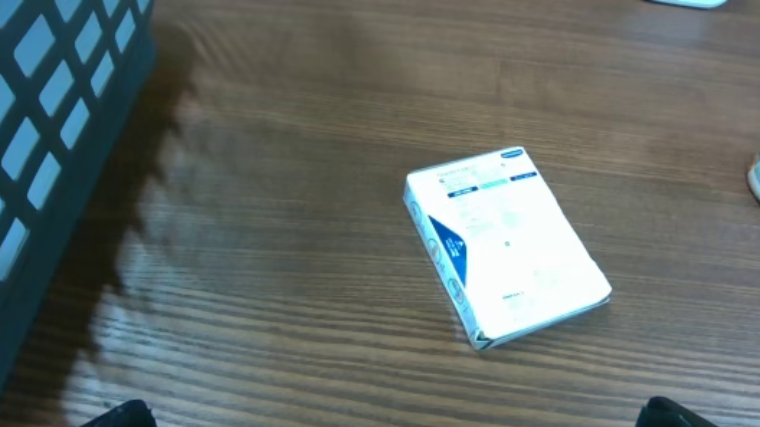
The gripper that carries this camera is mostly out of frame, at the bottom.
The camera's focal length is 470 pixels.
What's the distance between the gripper's fingertips and the white box seen at <521, 275>?

It measures 16.9 centimetres.

